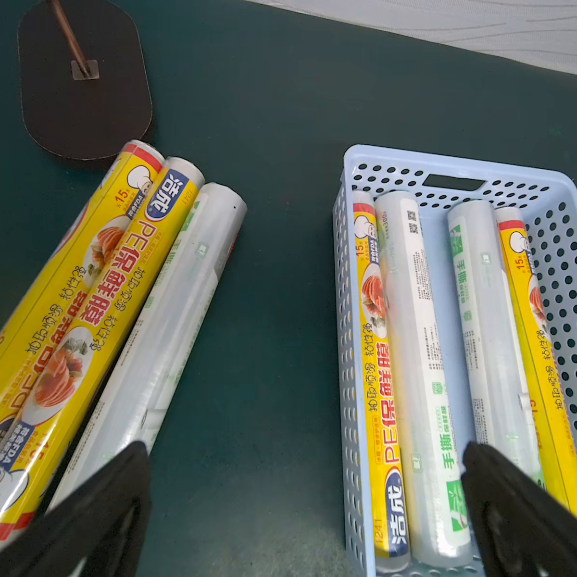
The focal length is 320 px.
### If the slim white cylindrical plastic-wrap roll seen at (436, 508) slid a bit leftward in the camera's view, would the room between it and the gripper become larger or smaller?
Smaller

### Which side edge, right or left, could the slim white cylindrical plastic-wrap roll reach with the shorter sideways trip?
Right

